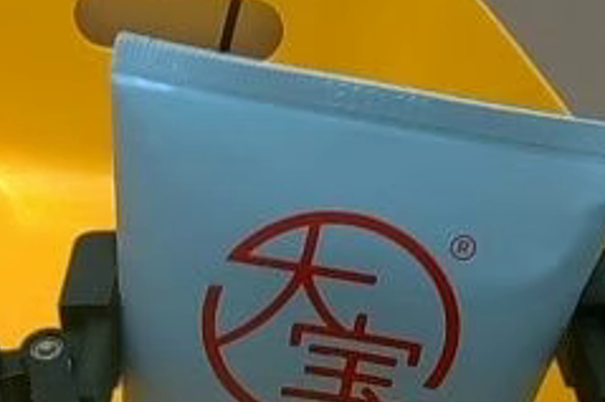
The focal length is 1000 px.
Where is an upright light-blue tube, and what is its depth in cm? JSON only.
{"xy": [373, 190], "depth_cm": 14.3}
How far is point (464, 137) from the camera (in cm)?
14.1
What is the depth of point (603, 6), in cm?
41.7
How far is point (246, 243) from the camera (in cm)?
14.6
